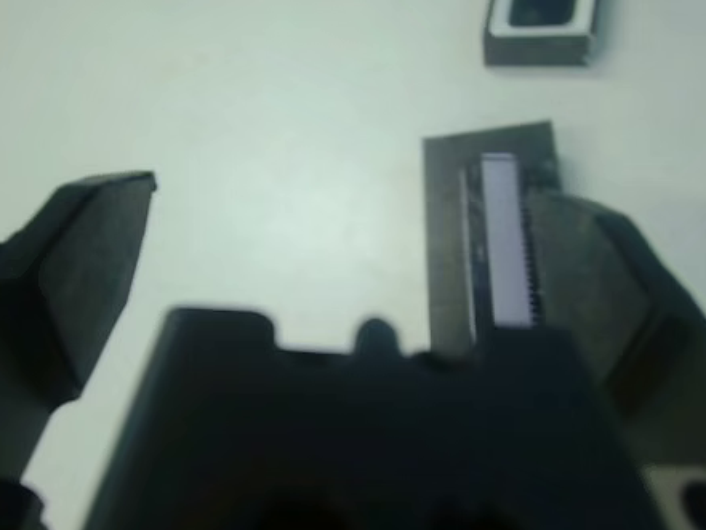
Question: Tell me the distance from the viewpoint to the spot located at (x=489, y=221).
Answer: 19.4 cm

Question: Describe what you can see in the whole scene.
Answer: A flat, dark grey piece with a pale strip and a black strip on it lies on a plain whitish surface. Beyond it, near the top right, is part of a small dark box with a white-framed dark panel on top. Dark parts of your own hardware fill the bottom and sides of the view, and the image is rather blurry.

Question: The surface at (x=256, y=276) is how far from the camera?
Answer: 25.2 cm

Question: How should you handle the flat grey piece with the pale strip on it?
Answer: Gently, by its outer edges

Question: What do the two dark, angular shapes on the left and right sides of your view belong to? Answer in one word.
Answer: Gripper

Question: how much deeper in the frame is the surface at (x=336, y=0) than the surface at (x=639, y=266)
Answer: 20.9 cm

